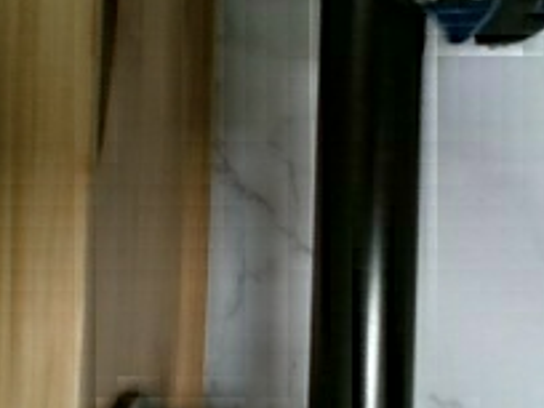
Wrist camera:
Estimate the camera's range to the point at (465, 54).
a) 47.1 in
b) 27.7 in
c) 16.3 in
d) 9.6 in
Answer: d
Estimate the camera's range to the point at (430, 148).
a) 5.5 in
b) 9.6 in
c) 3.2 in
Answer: b
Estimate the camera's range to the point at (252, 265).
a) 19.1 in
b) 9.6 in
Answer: b
